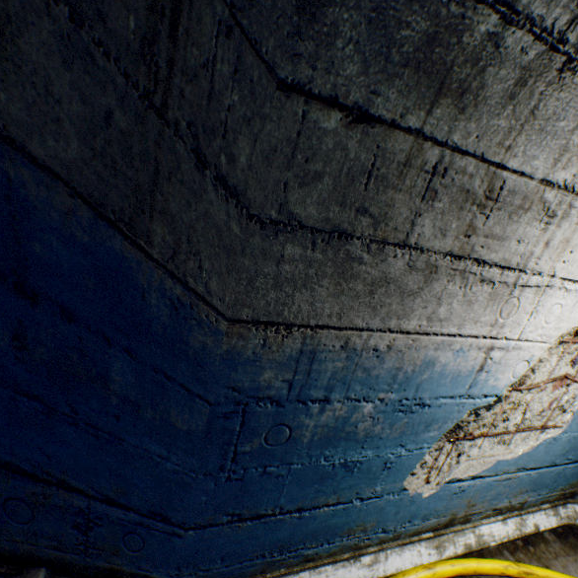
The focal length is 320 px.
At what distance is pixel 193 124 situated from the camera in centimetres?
76

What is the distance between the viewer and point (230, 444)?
120cm

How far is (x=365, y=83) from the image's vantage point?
2.73ft

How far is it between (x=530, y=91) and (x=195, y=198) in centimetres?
106

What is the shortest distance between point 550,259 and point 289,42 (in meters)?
1.40

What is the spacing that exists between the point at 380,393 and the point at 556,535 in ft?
8.28

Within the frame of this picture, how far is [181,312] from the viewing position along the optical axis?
3.06 feet

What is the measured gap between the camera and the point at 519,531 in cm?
240

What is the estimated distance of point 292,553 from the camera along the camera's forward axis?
5.37 ft

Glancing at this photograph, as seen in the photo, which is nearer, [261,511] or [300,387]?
[300,387]

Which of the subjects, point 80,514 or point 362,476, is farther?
point 362,476

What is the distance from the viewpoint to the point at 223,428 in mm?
1159

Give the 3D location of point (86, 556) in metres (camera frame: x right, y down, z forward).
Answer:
(-0.77, 1.01, 1.17)

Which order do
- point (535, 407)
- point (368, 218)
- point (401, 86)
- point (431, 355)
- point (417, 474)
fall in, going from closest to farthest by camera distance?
point (401, 86), point (368, 218), point (431, 355), point (417, 474), point (535, 407)

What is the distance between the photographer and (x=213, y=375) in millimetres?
1055

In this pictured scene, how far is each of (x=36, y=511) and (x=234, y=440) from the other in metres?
0.67

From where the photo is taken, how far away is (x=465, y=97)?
3.06ft

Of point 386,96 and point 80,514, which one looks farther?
point 80,514

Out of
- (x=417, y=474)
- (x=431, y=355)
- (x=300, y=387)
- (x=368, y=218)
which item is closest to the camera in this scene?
(x=368, y=218)

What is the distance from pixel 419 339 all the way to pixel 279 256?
744mm

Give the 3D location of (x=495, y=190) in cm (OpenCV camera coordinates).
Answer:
(73, -35, 115)

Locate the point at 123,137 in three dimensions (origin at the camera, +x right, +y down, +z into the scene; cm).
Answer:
(-38, -35, 72)

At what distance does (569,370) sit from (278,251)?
6.42 feet
